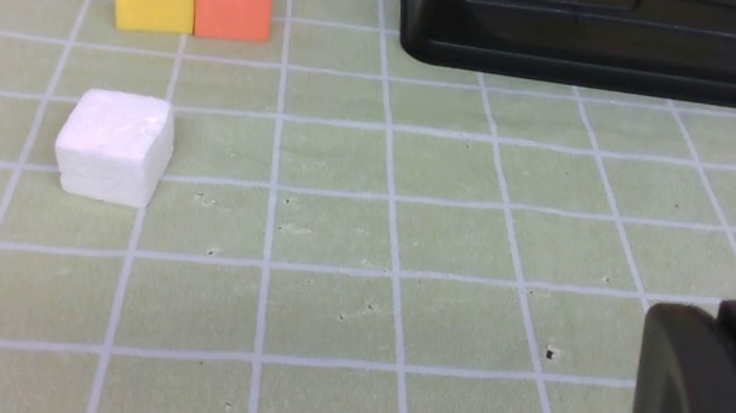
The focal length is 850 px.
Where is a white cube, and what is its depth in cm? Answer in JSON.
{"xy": [115, 142], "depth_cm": 32.1}
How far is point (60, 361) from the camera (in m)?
0.28
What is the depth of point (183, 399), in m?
0.27
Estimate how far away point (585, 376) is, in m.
0.30
